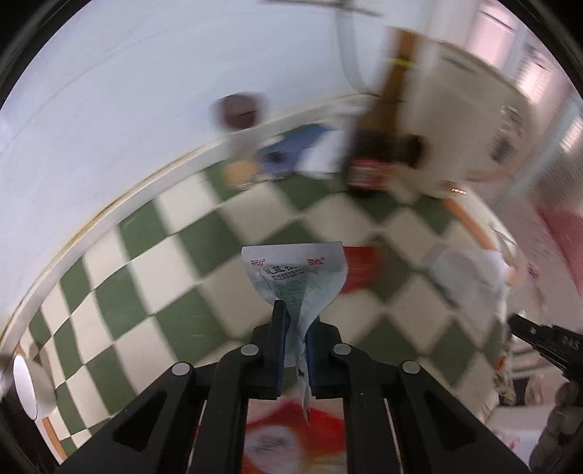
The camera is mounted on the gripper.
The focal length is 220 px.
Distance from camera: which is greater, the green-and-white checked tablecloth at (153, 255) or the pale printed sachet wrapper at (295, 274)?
the green-and-white checked tablecloth
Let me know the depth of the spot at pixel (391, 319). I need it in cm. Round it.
approx. 24 cm
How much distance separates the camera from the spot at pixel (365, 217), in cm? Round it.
approx. 29 cm
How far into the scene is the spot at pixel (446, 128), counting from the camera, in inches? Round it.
approx. 8 in
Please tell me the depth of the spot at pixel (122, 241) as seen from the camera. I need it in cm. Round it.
approx. 25 cm
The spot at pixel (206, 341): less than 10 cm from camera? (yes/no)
no
